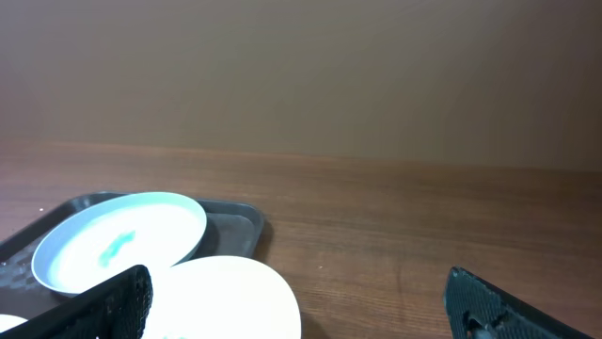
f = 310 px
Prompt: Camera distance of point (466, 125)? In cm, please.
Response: approximately 56.2 cm

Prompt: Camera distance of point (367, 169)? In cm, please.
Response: approximately 57.6 cm

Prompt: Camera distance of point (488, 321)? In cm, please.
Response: approximately 7.4 cm

